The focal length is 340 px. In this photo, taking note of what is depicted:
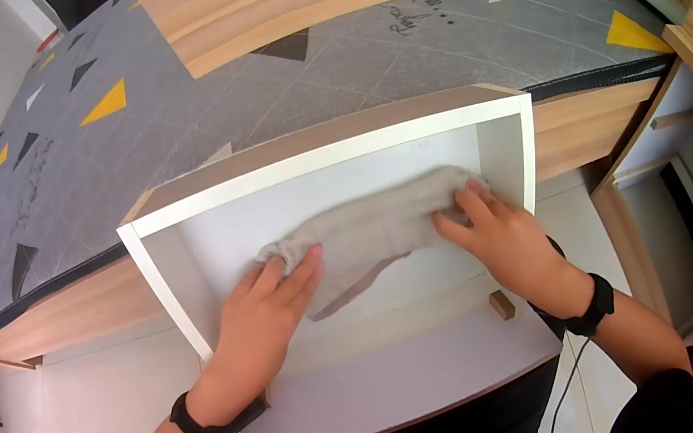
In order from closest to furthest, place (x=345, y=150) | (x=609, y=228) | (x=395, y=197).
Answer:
(x=345, y=150)
(x=395, y=197)
(x=609, y=228)

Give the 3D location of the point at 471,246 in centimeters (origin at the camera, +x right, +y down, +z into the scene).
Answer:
(11.9, 2.7, 31.1)

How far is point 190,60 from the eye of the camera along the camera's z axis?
1.487 feet

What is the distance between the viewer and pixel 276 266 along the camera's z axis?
32.7cm

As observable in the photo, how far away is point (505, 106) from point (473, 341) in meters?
0.279

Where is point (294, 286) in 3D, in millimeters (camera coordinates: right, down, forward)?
(-52, 68, 331)

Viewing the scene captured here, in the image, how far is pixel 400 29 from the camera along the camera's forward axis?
16.55 inches

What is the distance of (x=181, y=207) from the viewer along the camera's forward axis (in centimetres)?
23.2

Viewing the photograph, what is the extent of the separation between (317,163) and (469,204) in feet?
0.522

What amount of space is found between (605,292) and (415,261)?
246 millimetres

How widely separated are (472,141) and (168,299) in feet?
1.158

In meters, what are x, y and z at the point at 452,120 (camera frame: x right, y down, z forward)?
(0.084, -0.076, 0.255)

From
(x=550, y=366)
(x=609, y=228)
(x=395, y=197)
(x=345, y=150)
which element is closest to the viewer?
(x=345, y=150)

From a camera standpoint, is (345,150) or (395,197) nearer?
(345,150)

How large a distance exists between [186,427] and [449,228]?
32.1 centimetres

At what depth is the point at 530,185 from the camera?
304 mm

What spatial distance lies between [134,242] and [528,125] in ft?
1.162

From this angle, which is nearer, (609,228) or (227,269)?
(227,269)

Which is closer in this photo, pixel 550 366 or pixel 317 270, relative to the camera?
pixel 317 270

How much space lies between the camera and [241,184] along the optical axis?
0.235m

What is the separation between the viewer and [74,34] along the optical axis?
0.972 meters

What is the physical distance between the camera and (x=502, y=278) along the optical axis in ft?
1.002

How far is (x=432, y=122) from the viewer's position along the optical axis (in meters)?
0.251
